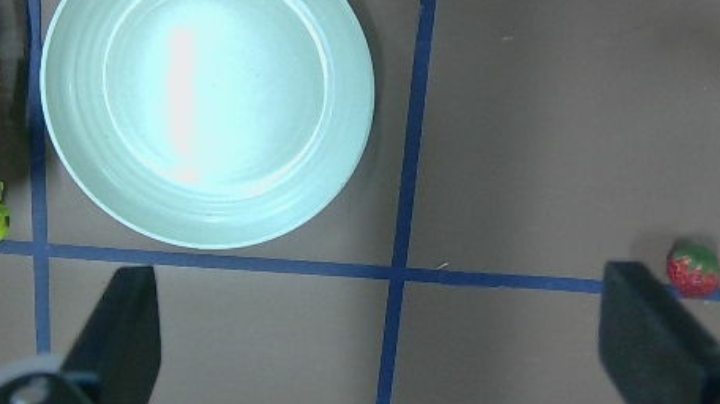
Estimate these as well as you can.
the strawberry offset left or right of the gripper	right 21.5 centimetres
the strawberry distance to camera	46.6 centimetres
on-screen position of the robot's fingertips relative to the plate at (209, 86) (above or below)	below
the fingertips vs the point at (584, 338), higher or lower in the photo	higher
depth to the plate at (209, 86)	45.3 centimetres
